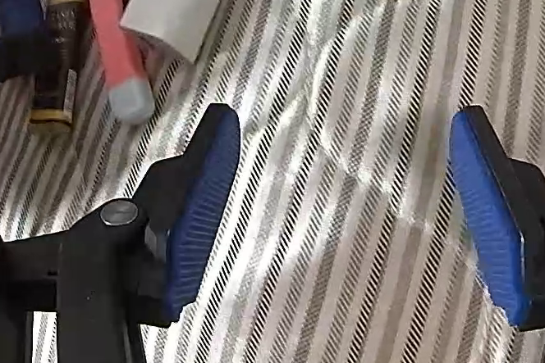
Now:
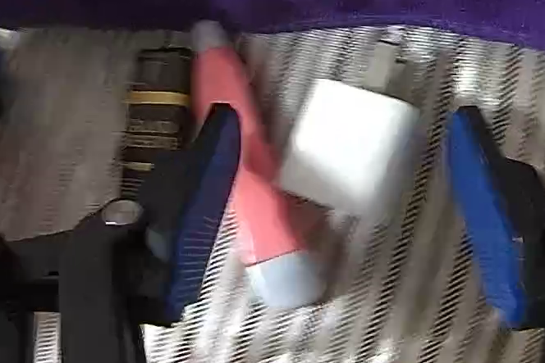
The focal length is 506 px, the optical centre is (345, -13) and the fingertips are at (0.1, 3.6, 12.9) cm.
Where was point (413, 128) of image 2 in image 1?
out of view
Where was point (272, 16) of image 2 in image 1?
out of view
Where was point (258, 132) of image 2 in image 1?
[119, 7]
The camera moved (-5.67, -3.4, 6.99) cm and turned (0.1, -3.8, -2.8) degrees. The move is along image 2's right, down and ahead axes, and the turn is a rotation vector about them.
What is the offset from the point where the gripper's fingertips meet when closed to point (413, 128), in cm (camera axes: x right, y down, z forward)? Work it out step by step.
Match in image 1: out of view, so can't triangulate
Depth by eye ≈ 11.3 cm
Right of the camera ≈ 1.6 cm
Down from the camera ≈ 3.3 cm
Offset = (right, down, depth) − fingertips = (1.6, 3.3, 11.3) − (0.1, 3.6, 12.9) = (1.5, -0.3, -1.6) cm
Would the fingertips close on that exact spot? yes
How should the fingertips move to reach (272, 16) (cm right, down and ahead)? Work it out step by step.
Match in image 1: out of view, so can't triangulate
Depth by eye ≈ 14.6 cm
Right of the camera = (x − centre x) × depth / focal length = (272 − 345) × 14.6 / 506 = -2.1 cm
Down from the camera = (y − centre y) × depth / focal length = (16 − (-13)) × 14.6 / 506 = 0.8 cm
Offset = (right, down, depth) − fingertips = (-2.1, 0.8, 14.6) − (0.1, 3.6, 12.9) = (-2.2, -2.8, 1.7) cm
Would the fingertips close on that exact spot? no
